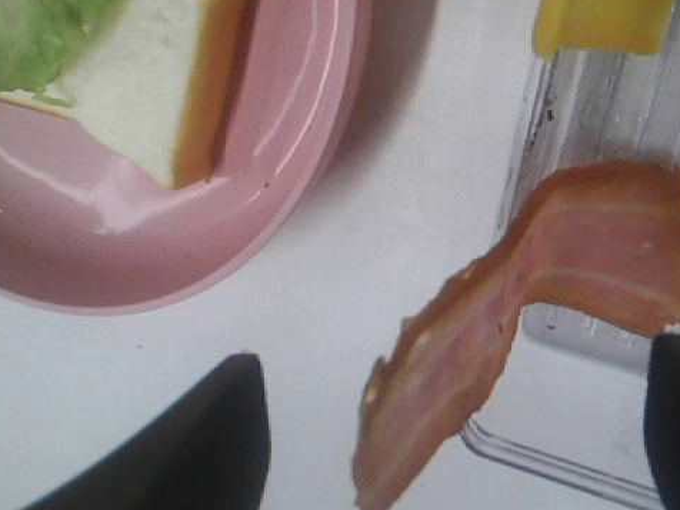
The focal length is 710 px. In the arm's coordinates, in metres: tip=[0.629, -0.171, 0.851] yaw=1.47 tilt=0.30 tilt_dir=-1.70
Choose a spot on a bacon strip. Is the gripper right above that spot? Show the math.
Bacon strip: at (603, 242)
Where the gripper would land: (478, 324)
Offset right in the image ~ 0.021 m
Offset up in the image ~ -0.003 m
Image right, in the arm's axes = (cos(yaw), sin(yaw)) = (cos(1.47), sin(1.47)) = (0.101, 0.995)
Image up, in the arm's axes = (-sin(yaw), cos(yaw)) = (-0.995, 0.101)
Move = offset right * image right + offset up * image up = 0.021 * (0.101, 0.995) + (-0.003) * (-0.995, 0.101) = (0.005, 0.021) m
New position = tip + move = (0.629, -0.171) + (0.005, 0.021) = (0.634, -0.150) m
Distance to move = sqrt(0.005**2 + 0.021**2) = 0.022 m
Lined up (within 0.02 m)? 0.022 >= 0.02, so no
